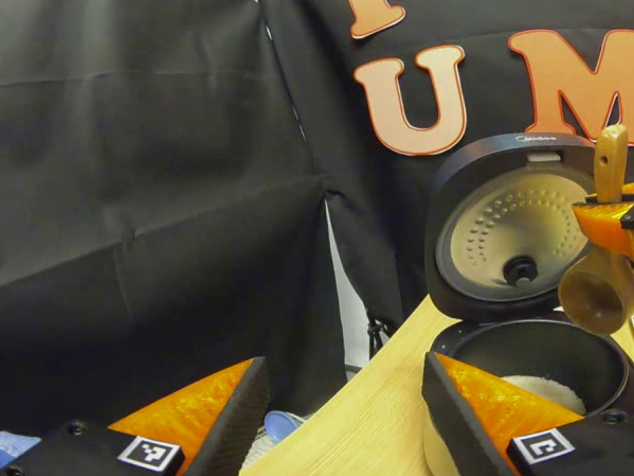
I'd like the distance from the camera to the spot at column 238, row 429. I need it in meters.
Close to 0.101 m.
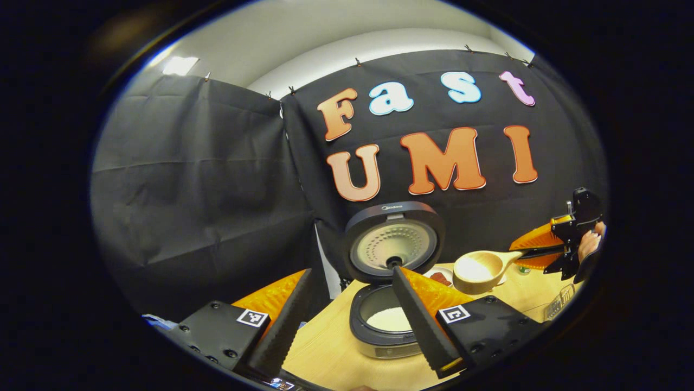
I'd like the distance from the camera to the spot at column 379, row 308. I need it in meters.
Close to 0.387 m.
